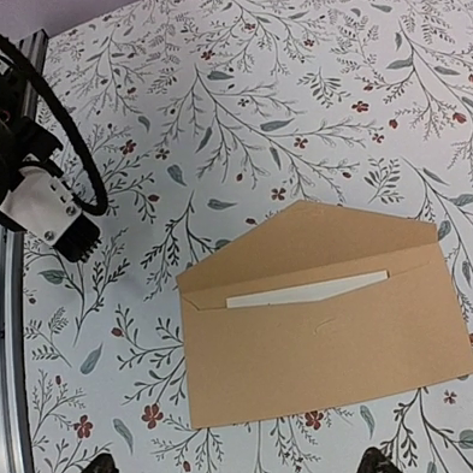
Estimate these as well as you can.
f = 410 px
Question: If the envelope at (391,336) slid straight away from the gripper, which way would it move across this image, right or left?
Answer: right

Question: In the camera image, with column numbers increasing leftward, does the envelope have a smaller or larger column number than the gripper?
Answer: smaller

